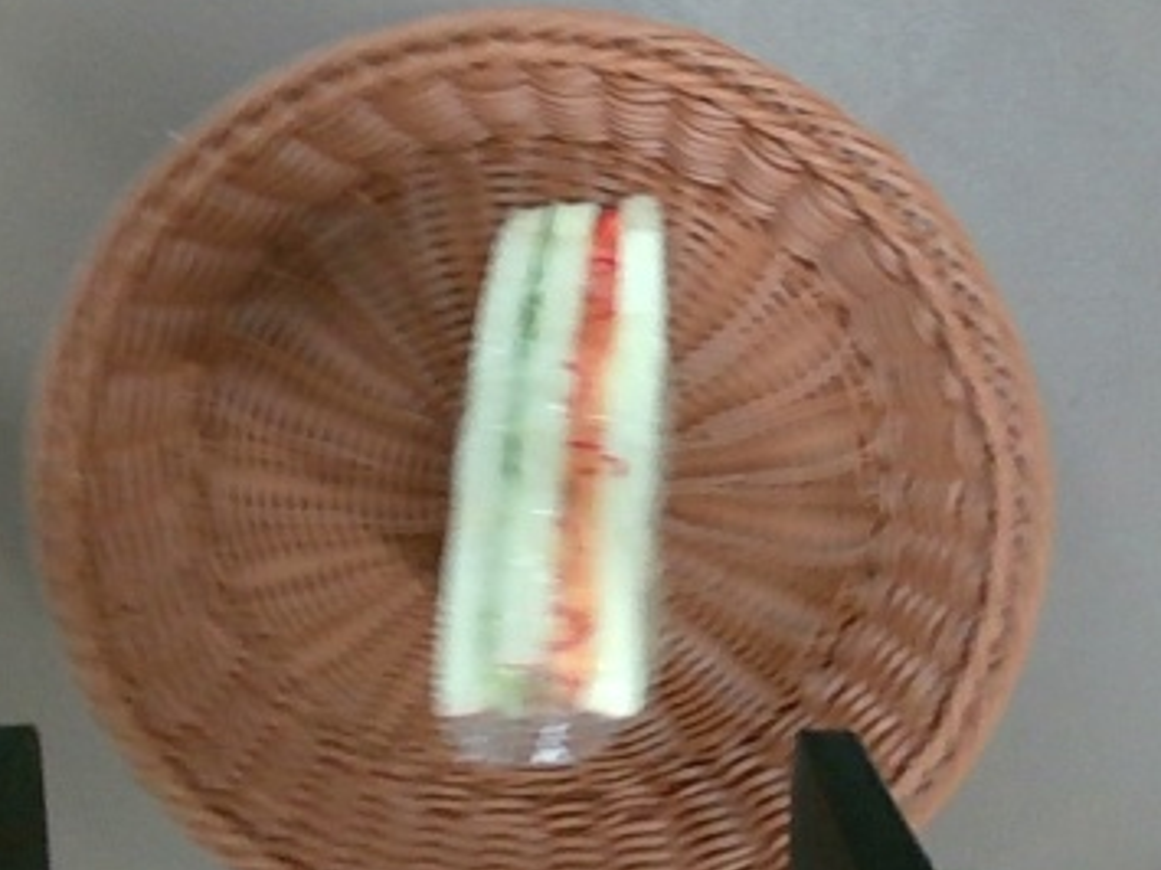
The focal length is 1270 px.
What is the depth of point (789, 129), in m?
0.333
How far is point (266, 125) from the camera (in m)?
0.346
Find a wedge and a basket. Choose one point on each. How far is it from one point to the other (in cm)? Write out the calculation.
Wedge: at (560, 488), depth ≈ 31.4 cm
Basket: at (220, 524), depth ≈ 41.3 cm
Offset in the image plane ≈ 11.0 cm
Depth offset = 41.3 − 31.4 = 9.9 cm
Straight-line distance = √(offset in the image plane² + depth offset²) = √(11.0² + 9.9²) = 14.8 cm
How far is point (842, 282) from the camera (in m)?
0.374
